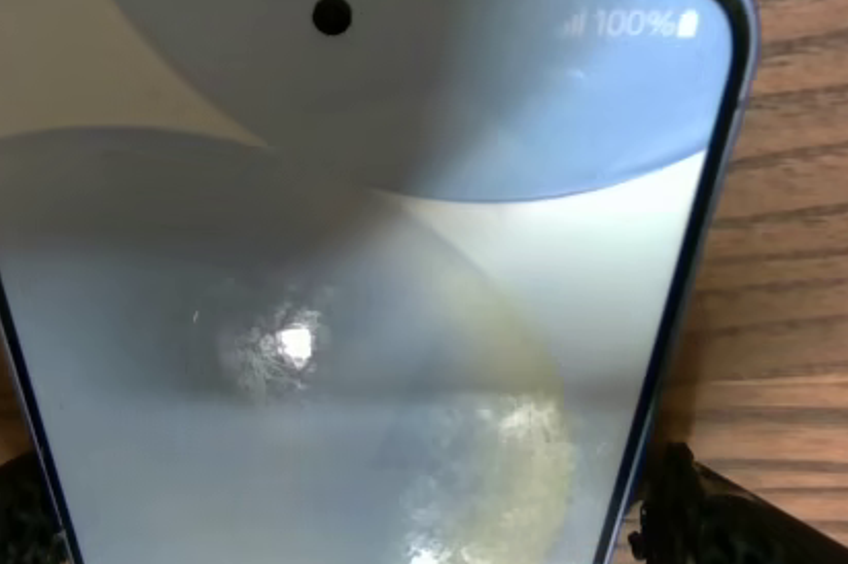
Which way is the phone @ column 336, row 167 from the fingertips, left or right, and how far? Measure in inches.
0.1 inches left.
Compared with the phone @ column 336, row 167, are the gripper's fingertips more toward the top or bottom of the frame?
Bottom.
